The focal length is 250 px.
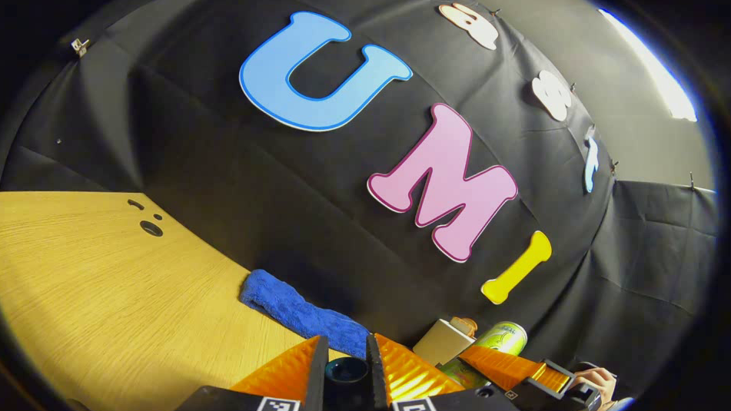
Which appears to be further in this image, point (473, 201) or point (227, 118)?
point (473, 201)

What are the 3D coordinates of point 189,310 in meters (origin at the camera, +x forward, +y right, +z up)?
(0.249, -0.244, -0.160)

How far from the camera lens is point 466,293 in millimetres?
645

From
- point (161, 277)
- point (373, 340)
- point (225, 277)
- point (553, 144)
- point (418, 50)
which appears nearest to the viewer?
point (373, 340)

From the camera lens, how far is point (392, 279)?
595 millimetres

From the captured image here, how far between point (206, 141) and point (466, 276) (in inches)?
30.37

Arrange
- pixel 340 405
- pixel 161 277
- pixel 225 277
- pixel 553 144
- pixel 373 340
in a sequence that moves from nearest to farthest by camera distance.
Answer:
pixel 340 405 < pixel 373 340 < pixel 161 277 < pixel 225 277 < pixel 553 144

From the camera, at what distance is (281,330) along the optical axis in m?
0.377

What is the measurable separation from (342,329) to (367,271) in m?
0.171

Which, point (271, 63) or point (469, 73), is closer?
point (271, 63)

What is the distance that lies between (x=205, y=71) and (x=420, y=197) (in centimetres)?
62.4

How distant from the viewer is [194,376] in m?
0.143

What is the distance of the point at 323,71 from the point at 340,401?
59.7cm

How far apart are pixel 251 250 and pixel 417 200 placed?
406mm

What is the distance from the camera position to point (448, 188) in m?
0.582

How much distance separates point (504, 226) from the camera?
63.1cm

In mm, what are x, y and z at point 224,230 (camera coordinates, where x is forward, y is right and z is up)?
(507, -324, -61)

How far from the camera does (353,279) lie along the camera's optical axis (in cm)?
57.8

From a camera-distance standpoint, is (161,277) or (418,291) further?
(418,291)

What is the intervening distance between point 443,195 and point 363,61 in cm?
41.5

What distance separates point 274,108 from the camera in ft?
1.500

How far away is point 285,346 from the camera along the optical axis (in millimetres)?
329

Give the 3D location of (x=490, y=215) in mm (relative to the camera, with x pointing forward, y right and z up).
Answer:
(616, 339, -25)
